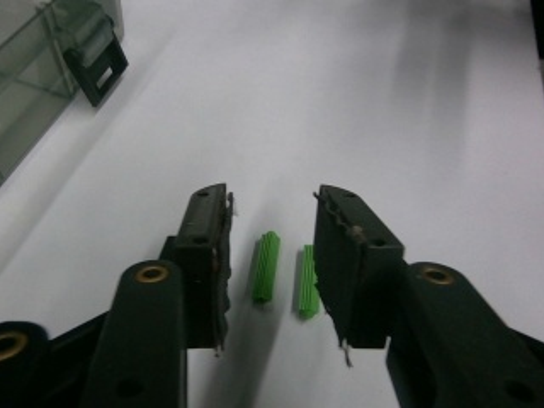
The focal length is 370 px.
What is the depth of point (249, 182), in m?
0.146
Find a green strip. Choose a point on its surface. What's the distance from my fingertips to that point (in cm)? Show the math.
Where the fingertips would meet: at (269, 228), depth ≈ 11.4 cm
Green strip: at (266, 264), depth ≈ 12.5 cm
Ahead = object depth − fingertip depth = 12.5 − 11.4 = 1.1 cm
Right of the fingertips ≈ 0.0 cm
Down from the fingertips ≈ 1.3 cm
Distance = √(ahead² + right² + down²) = √(1.1² + 0.0² + 1.3²) = 1.7 cm
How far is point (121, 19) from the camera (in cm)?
17.4
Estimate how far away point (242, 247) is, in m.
0.132
